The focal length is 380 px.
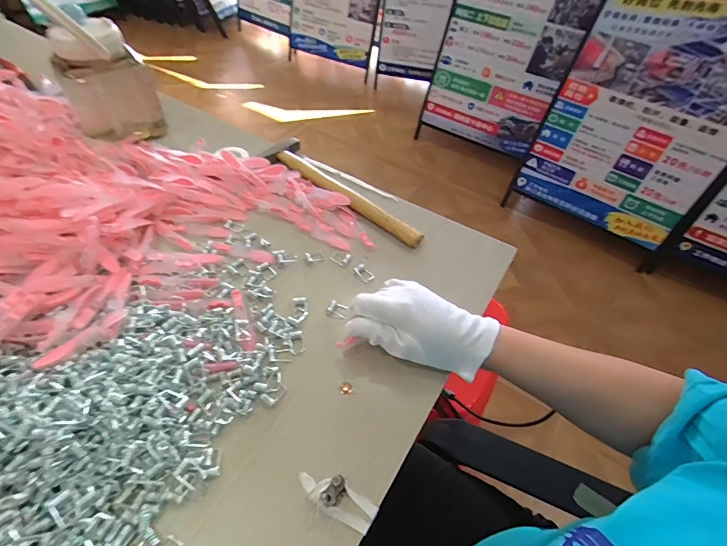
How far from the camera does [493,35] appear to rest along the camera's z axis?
5.676 ft

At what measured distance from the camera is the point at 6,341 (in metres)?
0.333

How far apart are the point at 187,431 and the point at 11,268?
0.247 metres

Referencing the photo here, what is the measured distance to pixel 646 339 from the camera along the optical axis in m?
1.354

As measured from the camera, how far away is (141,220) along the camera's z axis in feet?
1.455

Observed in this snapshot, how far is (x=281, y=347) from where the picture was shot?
368 mm

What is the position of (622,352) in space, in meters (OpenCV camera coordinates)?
(0.940, 0.289, 1.373)

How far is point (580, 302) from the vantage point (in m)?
1.460

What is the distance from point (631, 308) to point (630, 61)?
3.056 feet

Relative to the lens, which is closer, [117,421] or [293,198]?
[117,421]

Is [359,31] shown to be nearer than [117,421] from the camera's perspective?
No

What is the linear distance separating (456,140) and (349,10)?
1096 millimetres

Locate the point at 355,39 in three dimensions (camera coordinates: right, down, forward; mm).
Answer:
(-49, -1454, 2357)

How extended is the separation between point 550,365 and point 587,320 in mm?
1227

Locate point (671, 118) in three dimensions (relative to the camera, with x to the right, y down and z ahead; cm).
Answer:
(116.8, -58.5, 143.6)

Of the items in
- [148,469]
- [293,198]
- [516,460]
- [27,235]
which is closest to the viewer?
[148,469]

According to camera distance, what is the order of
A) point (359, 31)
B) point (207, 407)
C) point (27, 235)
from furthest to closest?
point (359, 31), point (27, 235), point (207, 407)

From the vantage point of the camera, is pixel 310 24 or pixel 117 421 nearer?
pixel 117 421

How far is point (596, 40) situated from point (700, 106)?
45.5 centimetres

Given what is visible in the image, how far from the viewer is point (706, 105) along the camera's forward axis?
4.598 feet

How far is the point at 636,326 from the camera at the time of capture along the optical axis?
54.46 inches

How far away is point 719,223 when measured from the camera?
140.7 cm

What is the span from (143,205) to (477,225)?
146.7 centimetres
